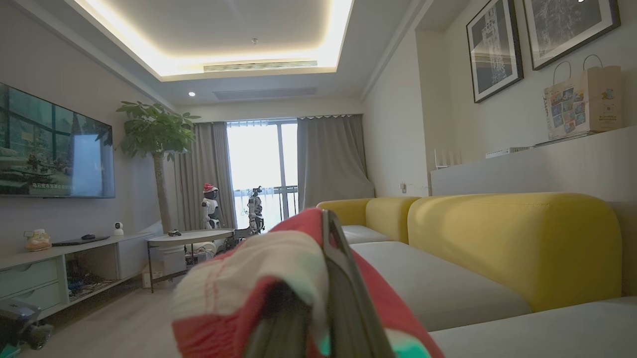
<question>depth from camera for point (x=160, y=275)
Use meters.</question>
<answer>~2.20 m</answer>
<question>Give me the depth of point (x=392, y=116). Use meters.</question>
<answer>~2.97 m</answer>
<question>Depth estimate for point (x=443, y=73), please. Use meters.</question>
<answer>~2.26 m</answer>
